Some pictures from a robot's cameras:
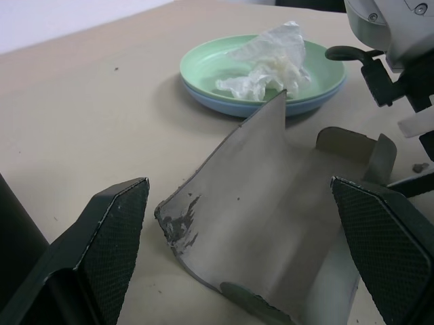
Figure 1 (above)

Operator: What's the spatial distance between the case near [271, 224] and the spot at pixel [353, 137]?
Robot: around 0.101 meters
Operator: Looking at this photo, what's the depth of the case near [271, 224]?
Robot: around 0.179 meters
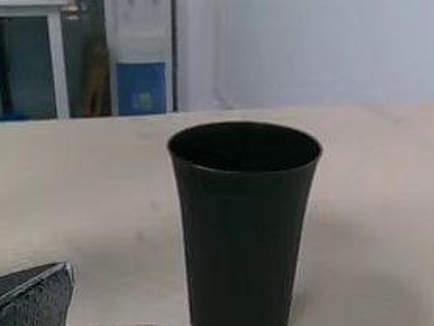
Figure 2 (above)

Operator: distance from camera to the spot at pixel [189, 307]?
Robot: around 0.362 meters
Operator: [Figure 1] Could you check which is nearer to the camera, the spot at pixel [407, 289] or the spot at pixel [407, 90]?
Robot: the spot at pixel [407, 289]
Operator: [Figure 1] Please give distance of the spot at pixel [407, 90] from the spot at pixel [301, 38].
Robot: around 0.139 meters
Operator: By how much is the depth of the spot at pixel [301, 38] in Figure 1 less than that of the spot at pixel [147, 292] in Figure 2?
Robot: 0.150 meters
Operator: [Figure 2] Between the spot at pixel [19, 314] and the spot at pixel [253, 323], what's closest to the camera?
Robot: the spot at pixel [19, 314]
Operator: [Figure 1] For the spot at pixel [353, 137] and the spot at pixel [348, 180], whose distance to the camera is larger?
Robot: the spot at pixel [353, 137]
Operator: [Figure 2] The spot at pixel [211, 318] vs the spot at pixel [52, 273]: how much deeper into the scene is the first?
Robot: around 0.249 meters
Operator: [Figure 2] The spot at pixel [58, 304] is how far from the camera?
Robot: around 0.095 meters
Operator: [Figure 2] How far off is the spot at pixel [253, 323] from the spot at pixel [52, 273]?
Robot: around 0.263 meters
